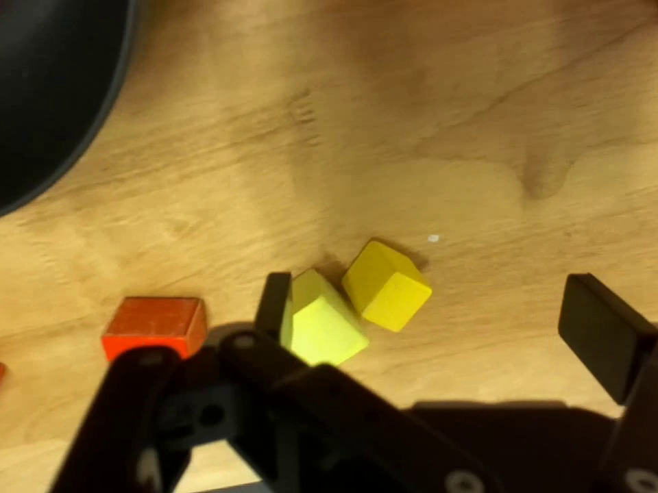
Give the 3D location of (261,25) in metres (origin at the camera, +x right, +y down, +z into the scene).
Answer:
(-0.023, -0.077, 0.177)

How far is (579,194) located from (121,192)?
7.53 inches

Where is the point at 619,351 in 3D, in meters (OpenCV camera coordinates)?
(0.075, 0.027, 0.128)

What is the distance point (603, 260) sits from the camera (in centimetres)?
22.7

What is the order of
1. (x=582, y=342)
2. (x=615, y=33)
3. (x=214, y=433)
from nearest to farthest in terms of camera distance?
(x=214, y=433) → (x=582, y=342) → (x=615, y=33)

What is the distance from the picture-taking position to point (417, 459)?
71mm

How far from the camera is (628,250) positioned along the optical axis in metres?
0.224

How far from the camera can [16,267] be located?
23.1 cm

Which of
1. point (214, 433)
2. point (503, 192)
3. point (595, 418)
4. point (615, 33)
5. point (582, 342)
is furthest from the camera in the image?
point (503, 192)

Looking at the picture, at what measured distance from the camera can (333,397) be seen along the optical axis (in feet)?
0.288

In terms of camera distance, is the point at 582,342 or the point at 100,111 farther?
the point at 582,342

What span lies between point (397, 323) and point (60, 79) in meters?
0.158

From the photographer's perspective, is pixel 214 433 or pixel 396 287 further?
pixel 396 287

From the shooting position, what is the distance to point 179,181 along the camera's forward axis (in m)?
0.208

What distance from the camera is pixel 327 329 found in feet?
0.694

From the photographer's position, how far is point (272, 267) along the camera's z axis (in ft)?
0.755

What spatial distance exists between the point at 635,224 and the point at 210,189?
0.184 metres

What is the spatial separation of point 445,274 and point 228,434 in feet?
0.467

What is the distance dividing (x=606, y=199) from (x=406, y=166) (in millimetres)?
88

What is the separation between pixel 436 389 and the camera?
0.890ft

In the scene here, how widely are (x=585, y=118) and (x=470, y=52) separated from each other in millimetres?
54

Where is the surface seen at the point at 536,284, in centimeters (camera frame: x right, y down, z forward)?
(9.8, 1.8, 23.4)

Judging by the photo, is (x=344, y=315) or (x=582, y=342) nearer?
(x=582, y=342)
